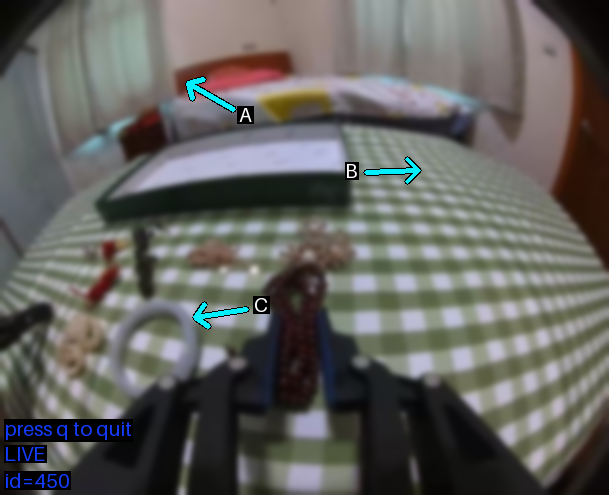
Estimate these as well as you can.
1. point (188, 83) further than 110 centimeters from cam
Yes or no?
Yes.
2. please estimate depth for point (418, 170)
Approx. 26 centimeters.
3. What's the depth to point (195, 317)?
Approx. 14 centimeters.
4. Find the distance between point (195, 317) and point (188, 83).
Approx. 259 centimeters.
